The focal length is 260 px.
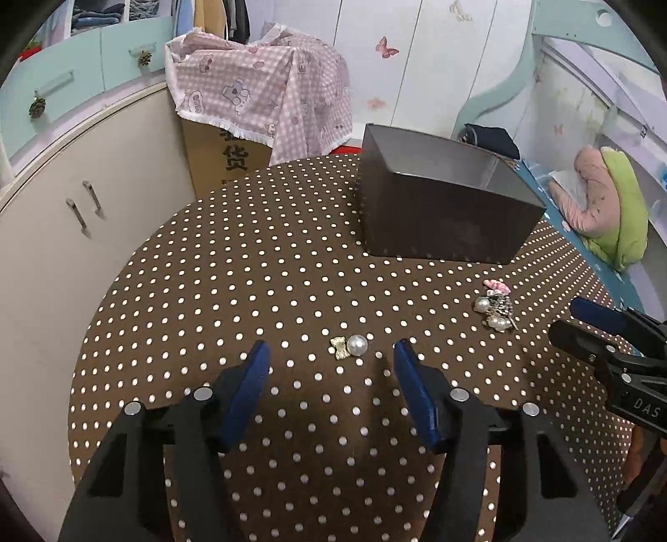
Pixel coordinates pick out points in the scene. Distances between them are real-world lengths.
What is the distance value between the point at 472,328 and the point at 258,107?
0.763 metres

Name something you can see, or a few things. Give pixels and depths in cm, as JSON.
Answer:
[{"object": "tabletop", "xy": [250, 271], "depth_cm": 16.5}, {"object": "pink checked cloth", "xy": [259, 92], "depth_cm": 56.9}, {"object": "pearl earring", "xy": [351, 346], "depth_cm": 13.3}]

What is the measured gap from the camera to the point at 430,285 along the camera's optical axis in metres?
0.175

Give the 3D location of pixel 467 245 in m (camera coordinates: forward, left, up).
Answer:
(0.180, -0.103, 0.026)

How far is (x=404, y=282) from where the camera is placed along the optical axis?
0.174 metres

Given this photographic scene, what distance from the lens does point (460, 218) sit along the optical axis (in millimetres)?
159

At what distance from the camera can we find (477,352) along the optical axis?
144 mm

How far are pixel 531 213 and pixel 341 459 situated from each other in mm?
209

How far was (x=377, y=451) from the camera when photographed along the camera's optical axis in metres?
0.105

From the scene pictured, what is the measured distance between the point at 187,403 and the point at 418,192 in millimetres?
154

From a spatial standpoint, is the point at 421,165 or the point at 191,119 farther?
the point at 191,119

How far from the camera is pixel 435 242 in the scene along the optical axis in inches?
6.97

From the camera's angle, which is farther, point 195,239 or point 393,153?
point 393,153

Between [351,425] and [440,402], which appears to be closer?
[440,402]

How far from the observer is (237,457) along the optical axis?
9.5 centimetres

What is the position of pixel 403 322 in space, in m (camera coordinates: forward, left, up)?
(0.155, -0.042, -0.026)

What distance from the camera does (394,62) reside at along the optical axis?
0.996 metres

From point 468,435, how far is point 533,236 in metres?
0.294
